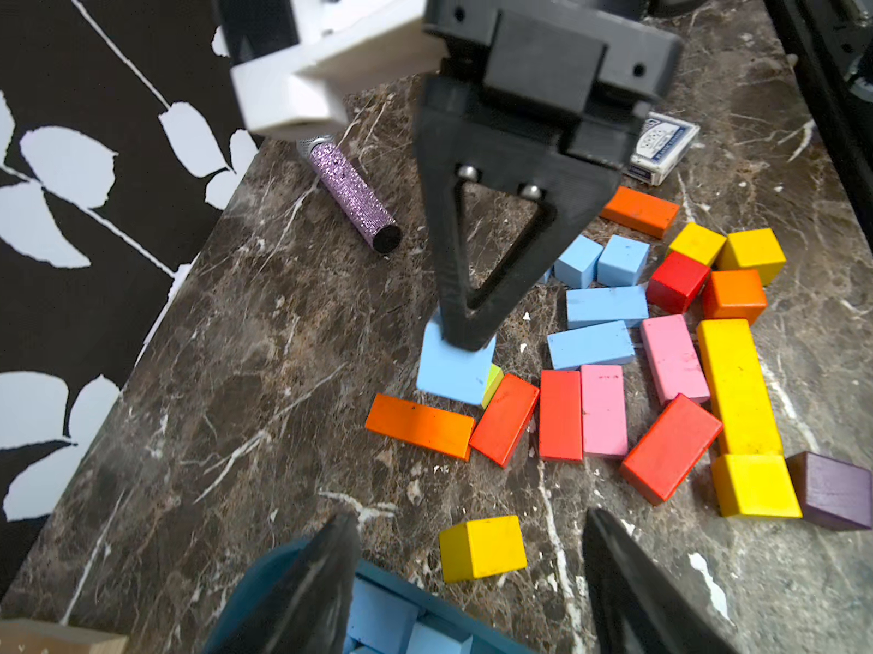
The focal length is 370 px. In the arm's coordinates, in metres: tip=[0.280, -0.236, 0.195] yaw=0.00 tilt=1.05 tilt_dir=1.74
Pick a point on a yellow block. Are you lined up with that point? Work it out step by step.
Yellow block: pixel (482, 546)
Where the gripper would land if lowered vertically: (541, 546)
Error right in the picture ≈ -0.035 m
Error up in the picture ≈ 0.000 m
Picture right, in the arm's axes = (cos(yaw), sin(yaw)) = (cos(0.00), sin(0.00)) = (1.000, 0.000)
Picture up, in the arm's axes = (-sin(yaw), cos(yaw)) = (0.000, 1.000)
Move = error right × picture right + error up × picture up = -0.035 × (1.000, 0.000) + 0.000 × (0.000, 1.000) = (-0.035, 0.000) m
Goal = tip + move = (0.280, -0.236) + (-0.035, 0.000) = (0.245, -0.236) m
Length of the move = √((-0.035)² + 0.000²) = 0.035 m
Lined up (within 0.02 m)? 0.035 ≥ 0.02, so no
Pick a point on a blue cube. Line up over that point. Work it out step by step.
Blue cube: pixel (623, 260)
Where the gripper would land if lowered vertically: (541, 546)
Error right in the picture ≈ 0.089 m
Error up in the picture ≈ 0.182 m
Picture right, in the arm's axes = (cos(yaw), sin(yaw)) = (cos(0.00), sin(0.00)) = (1.000, 0.000)
Picture up, in the arm's axes = (-sin(yaw), cos(yaw)) = (0.000, 1.000)
Move = error right × picture right + error up × picture up = 0.089 × (1.000, 0.000) + 0.182 × (0.000, 1.000) = (0.089, 0.182) m
Goal = tip + move = (0.280, -0.236) + (0.089, 0.182) = (0.369, -0.054) m
Length of the move = √(0.089² + 0.182²) = 0.203 m
Lined up to begin with (within 0.02 m)? 0.203 ≥ 0.02, so no
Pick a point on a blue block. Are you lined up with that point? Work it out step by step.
Blue block: pixel (598, 344)
Where the gripper would land if lowered vertically: (541, 546)
Error right in the picture ≈ 0.059 m
Error up in the picture ≈ 0.124 m
Picture right, in the arm's axes = (cos(yaw), sin(yaw)) = (cos(0.00), sin(0.00)) = (1.000, 0.000)
Picture up, in the arm's axes = (-sin(yaw), cos(yaw)) = (0.000, 1.000)
Move = error right × picture right + error up × picture up = 0.059 × (1.000, 0.000) + 0.124 × (0.000, 1.000) = (0.059, 0.124) m
Goal = tip + move = (0.280, -0.236) + (0.059, 0.124) = (0.339, -0.112) m
Length of the move = √(0.059² + 0.124²) = 0.137 m
Lined up (within 0.02 m)? 0.137 ≥ 0.02, so no
